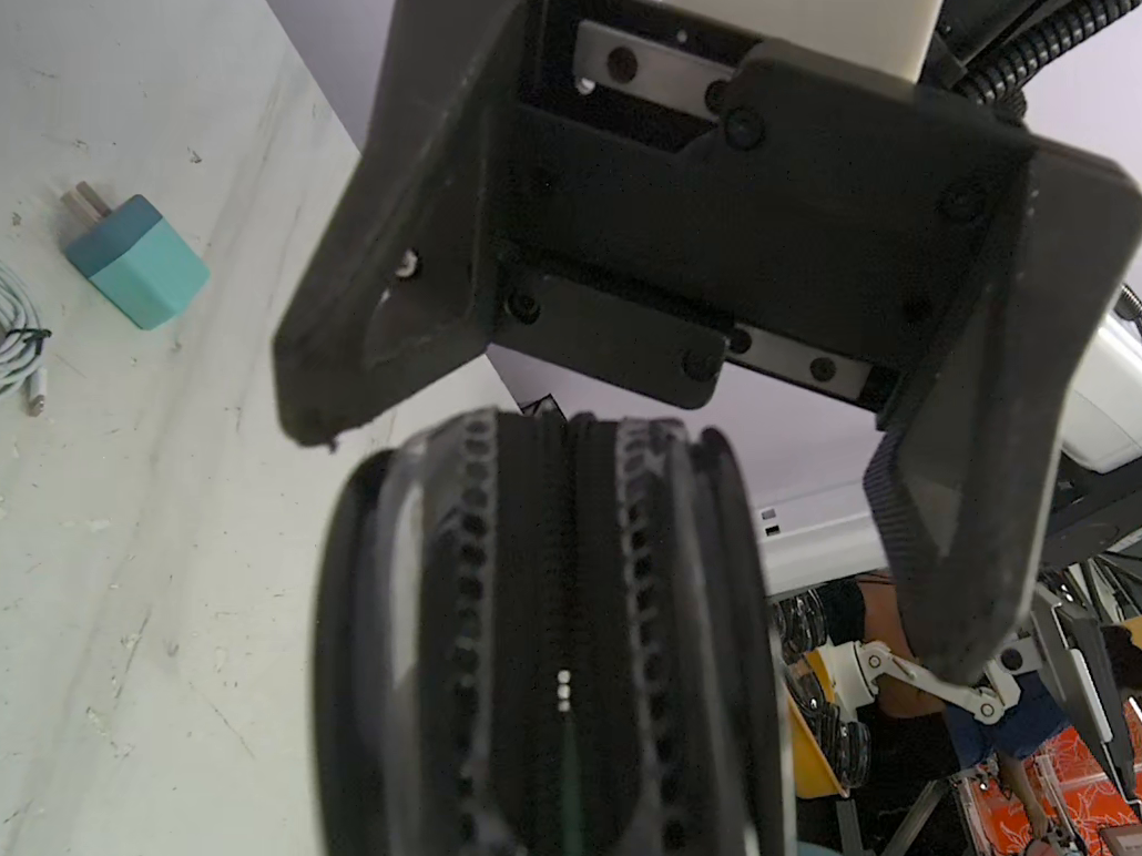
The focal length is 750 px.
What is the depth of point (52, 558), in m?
0.289
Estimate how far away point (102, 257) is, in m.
0.340
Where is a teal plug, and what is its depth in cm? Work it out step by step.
Pixel: (134, 258)
Opposite edges: (94, 286), (161, 215)
Apparent span = sqrt((161 - 94)**2 + (286 - 215)**2) = 98 px
Real span ~ 4.3 cm
Distance from the camera = focal length * real span / apparent span = 750 * 4.3 / 98 = 32.9 cm
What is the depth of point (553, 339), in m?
0.164
